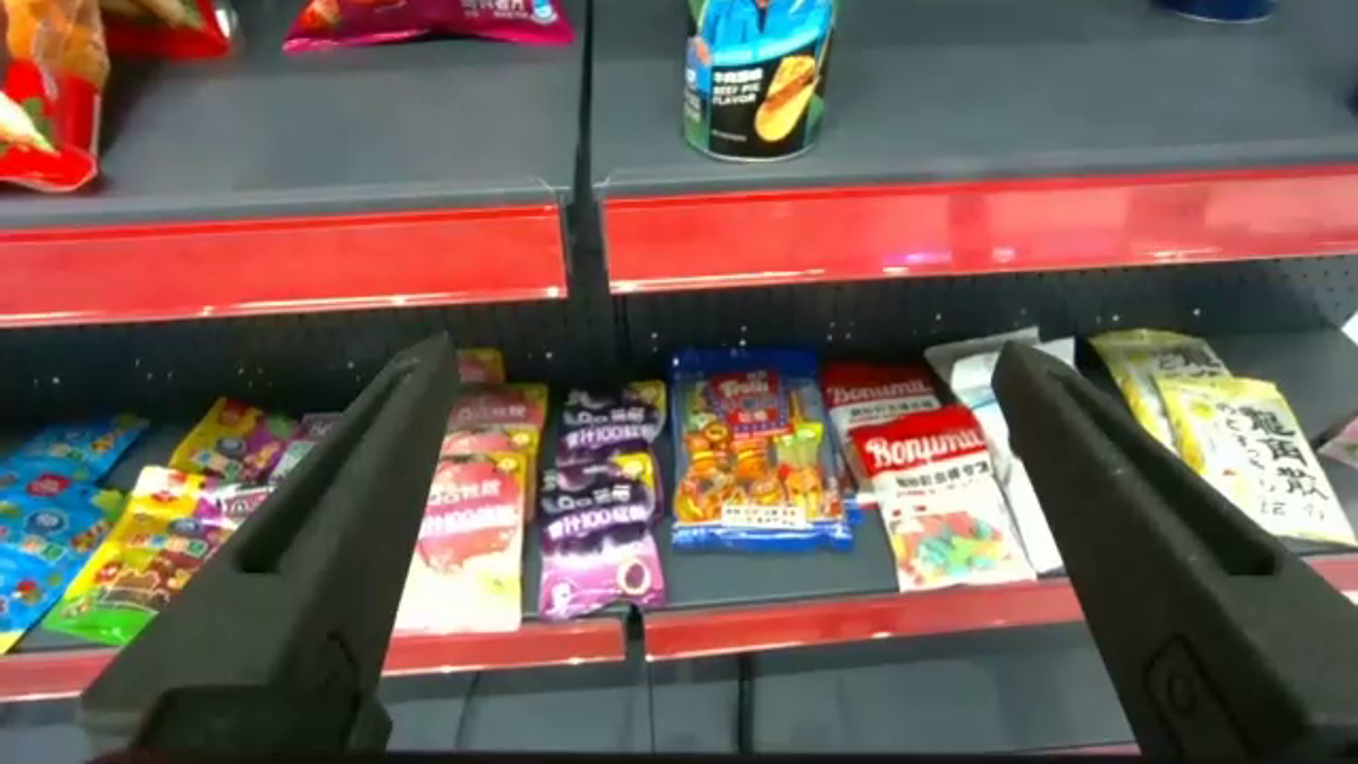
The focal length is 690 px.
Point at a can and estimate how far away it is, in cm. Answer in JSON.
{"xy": [756, 60], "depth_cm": 27.3}
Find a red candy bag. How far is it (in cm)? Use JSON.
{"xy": [54, 62], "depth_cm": 31.4}
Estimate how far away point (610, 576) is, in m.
0.597
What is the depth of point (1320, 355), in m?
0.811
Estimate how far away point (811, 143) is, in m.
0.305
